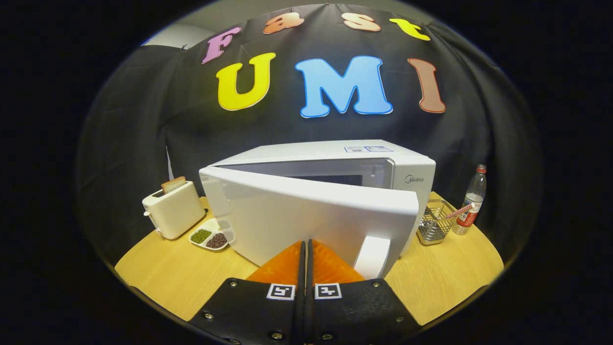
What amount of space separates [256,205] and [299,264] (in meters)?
0.10

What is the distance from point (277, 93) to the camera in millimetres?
559

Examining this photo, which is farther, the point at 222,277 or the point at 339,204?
the point at 222,277

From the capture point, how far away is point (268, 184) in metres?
0.15

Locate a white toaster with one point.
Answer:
(173,209)

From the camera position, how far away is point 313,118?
575 mm

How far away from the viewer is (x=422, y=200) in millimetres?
191

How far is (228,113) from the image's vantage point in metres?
0.60

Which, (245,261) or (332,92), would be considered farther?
(332,92)

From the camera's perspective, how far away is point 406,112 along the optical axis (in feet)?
1.55

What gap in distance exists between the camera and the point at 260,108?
582 mm

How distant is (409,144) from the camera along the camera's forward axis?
1.659 feet

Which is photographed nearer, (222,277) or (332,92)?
(222,277)

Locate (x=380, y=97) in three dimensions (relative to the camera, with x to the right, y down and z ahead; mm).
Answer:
(272, -323, 484)

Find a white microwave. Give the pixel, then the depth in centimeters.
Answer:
[334,158], 21.6 centimeters

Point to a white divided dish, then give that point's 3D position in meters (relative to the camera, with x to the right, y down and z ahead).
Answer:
(211, 236), at (-0.288, 0.215, 0.381)

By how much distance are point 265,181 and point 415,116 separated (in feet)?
1.98

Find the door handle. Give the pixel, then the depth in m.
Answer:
(372, 258), 0.091 m

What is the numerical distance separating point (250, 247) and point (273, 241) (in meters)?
0.09

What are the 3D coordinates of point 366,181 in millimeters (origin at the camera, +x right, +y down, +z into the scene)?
(87, 15, 220)

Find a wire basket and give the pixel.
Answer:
[434,222]

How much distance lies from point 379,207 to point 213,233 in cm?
48.5

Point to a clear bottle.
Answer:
[471, 199]
